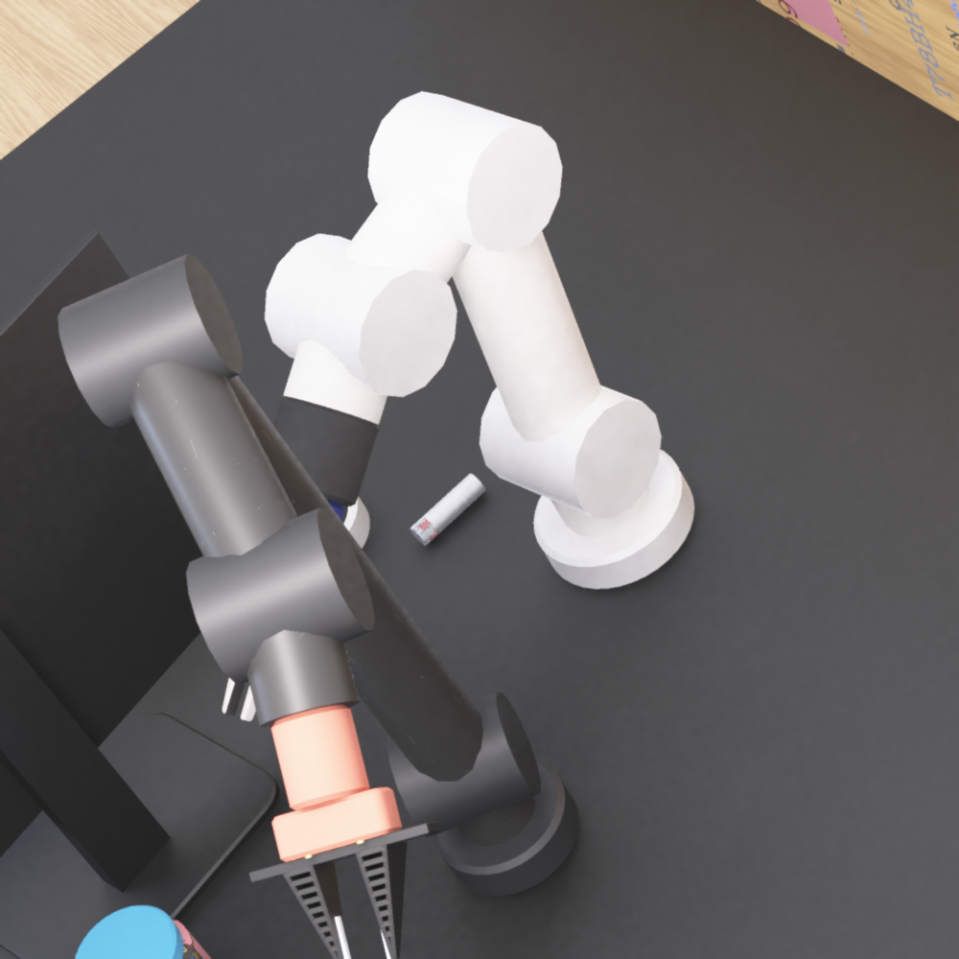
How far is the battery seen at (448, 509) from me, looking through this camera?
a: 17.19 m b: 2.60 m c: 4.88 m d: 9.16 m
b
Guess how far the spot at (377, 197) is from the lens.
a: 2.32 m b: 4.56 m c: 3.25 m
a
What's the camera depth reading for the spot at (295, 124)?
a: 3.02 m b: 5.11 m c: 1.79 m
a
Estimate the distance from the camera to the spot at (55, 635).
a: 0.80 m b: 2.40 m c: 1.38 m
b
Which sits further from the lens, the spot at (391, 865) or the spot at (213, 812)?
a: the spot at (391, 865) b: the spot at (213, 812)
b
